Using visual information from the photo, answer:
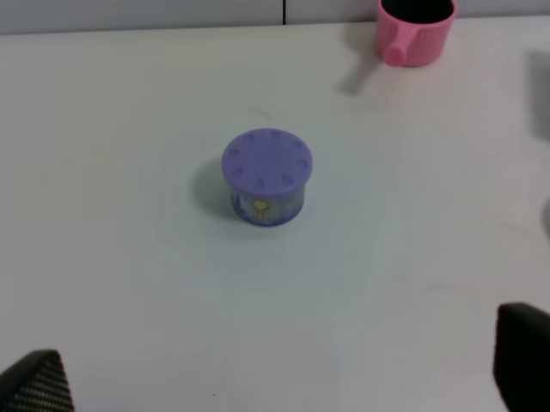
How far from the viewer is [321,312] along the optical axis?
37.3cm

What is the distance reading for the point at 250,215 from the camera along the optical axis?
1.362 feet

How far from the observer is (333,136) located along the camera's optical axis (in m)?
0.494

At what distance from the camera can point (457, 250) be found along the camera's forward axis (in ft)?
1.332

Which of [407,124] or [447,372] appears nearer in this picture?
[447,372]

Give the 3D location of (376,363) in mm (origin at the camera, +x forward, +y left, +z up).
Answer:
(348, -68, -106)

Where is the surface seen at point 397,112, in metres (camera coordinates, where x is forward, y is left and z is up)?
(0.515, -0.121, 0.090)

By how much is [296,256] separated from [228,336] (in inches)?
3.28

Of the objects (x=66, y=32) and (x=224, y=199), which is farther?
(x=66, y=32)

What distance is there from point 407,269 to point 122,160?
26.6 cm

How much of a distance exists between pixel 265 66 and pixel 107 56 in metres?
0.176

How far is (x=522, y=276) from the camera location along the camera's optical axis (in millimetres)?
390

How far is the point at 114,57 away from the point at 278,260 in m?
0.325

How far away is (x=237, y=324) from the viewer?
0.367m

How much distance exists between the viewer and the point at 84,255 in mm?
408

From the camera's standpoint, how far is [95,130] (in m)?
0.502

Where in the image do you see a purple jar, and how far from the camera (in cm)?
(267, 176), 39.0 cm

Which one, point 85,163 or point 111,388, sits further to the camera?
point 85,163
